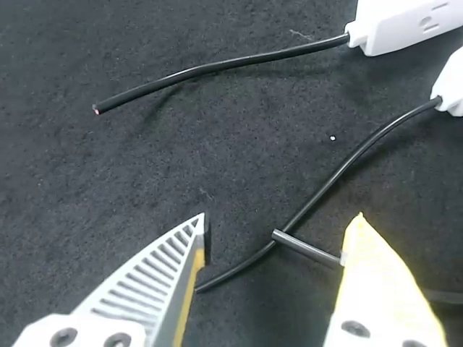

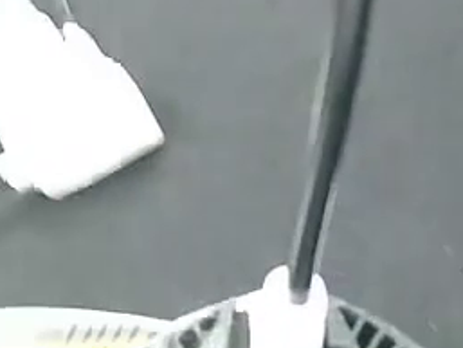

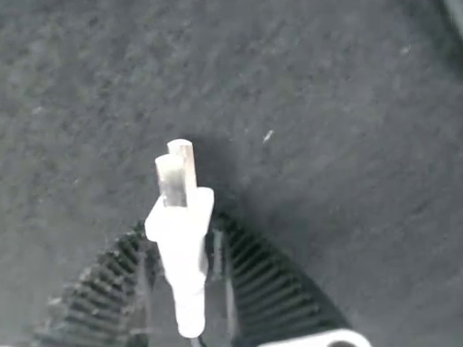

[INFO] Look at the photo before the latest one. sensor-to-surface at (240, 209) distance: 302 mm
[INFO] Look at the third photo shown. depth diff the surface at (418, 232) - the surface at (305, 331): 43 mm
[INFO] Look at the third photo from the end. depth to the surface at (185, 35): 184 mm
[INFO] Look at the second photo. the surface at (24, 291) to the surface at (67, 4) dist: 133 mm
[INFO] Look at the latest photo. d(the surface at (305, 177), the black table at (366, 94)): 27 mm
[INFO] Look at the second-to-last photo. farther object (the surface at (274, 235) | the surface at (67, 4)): The surface at (67, 4)
